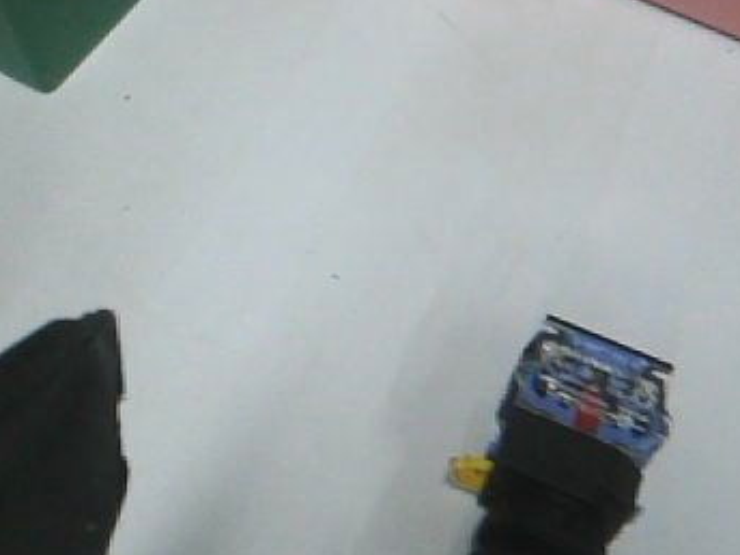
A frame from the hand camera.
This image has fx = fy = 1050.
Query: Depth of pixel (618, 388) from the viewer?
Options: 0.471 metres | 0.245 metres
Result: 0.245 metres
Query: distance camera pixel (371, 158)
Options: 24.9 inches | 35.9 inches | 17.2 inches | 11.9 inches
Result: 11.9 inches
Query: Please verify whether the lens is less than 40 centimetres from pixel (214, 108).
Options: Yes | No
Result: Yes
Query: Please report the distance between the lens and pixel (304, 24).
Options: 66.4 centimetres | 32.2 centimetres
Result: 32.2 centimetres
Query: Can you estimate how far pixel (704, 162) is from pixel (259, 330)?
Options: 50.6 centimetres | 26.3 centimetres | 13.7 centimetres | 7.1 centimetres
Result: 13.7 centimetres
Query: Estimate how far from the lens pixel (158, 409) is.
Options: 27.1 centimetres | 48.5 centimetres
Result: 27.1 centimetres
